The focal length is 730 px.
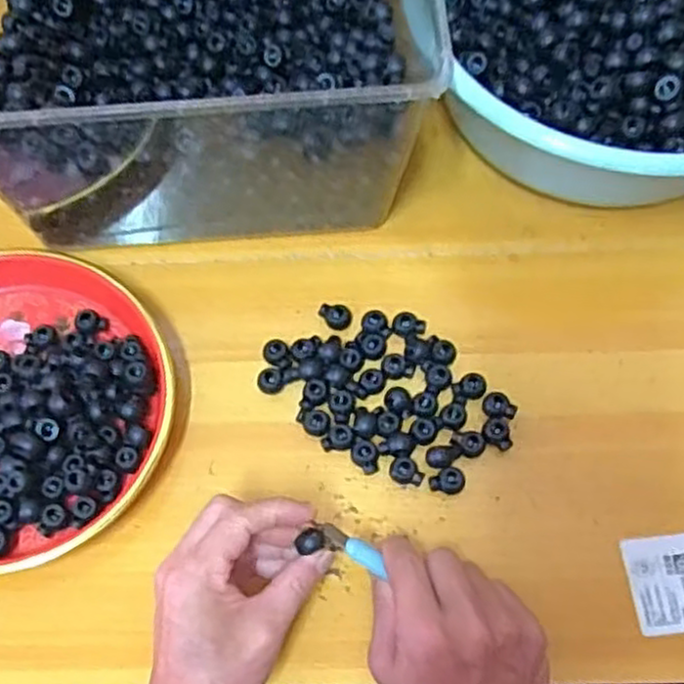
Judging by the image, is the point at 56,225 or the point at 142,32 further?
the point at 142,32

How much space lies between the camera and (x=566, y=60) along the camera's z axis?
1.661 ft

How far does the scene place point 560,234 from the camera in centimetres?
54.5

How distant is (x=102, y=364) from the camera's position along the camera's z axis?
1.534 feet

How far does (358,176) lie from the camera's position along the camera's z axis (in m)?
0.499

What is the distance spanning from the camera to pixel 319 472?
1.527 ft

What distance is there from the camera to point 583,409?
0.486 meters

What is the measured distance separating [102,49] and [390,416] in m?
0.327

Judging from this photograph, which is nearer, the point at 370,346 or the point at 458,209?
the point at 370,346

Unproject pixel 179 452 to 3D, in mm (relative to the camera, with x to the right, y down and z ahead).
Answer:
(-107, 74, 470)

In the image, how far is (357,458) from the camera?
1.525 feet

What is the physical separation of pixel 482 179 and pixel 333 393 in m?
0.198

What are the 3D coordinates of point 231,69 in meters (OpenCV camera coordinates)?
(-0.082, -0.191, 0.572)

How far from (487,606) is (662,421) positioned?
0.615 ft

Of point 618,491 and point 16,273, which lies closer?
point 618,491

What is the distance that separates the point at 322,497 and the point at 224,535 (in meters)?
0.104

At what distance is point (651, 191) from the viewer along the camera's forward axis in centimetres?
53.9

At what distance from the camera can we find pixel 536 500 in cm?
46.0

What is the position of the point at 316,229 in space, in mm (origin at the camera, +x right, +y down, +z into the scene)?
(-20, -76, 545)

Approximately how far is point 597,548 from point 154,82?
437 millimetres

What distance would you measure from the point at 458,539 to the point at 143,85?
0.382m

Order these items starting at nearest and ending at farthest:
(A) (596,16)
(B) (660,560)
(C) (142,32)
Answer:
(B) (660,560), (A) (596,16), (C) (142,32)

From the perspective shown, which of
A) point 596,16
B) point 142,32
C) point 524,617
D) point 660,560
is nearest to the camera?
point 524,617
